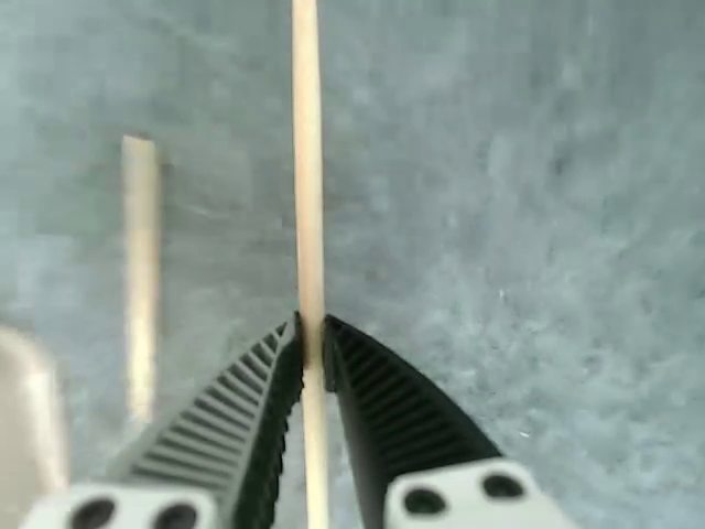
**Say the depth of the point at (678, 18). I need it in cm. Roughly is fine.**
13 cm

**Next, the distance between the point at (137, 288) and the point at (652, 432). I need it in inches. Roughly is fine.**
7 in

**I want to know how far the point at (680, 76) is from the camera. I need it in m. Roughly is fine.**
0.13 m

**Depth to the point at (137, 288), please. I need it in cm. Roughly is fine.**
15 cm

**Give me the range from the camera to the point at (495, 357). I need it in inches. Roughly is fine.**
6 in

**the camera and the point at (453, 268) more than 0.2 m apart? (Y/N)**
N

